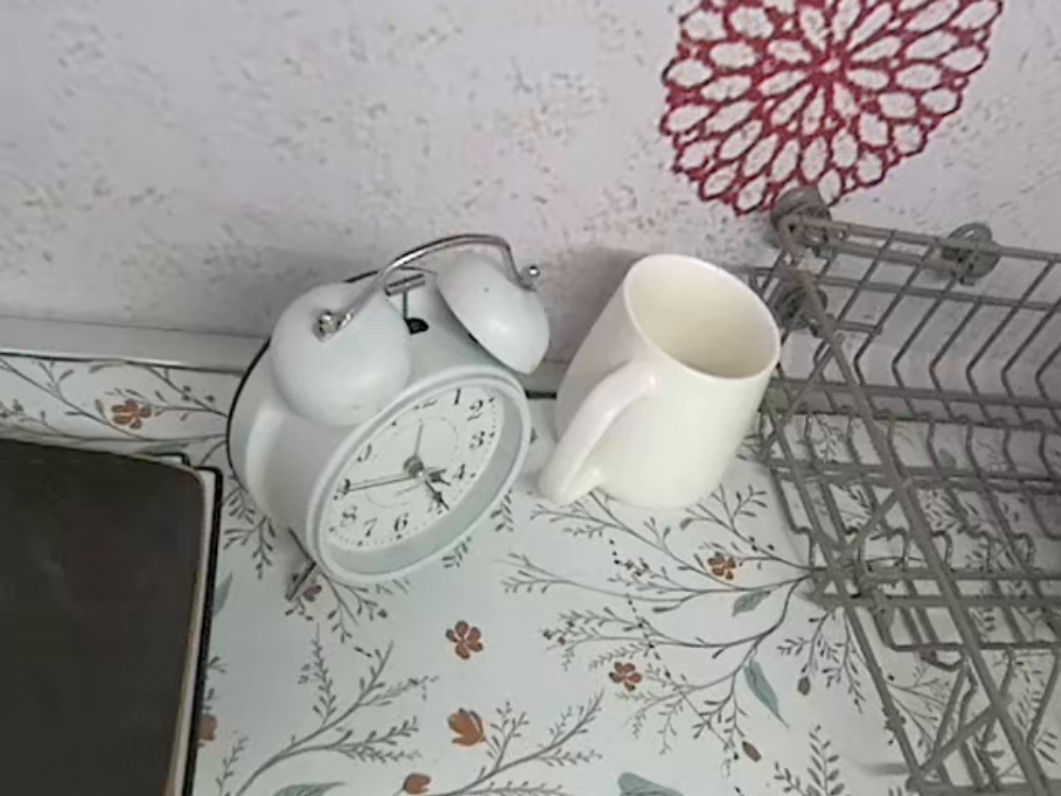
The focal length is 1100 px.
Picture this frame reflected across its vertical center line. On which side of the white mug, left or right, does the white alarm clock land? Right.
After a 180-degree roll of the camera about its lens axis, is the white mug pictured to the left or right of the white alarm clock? Left.
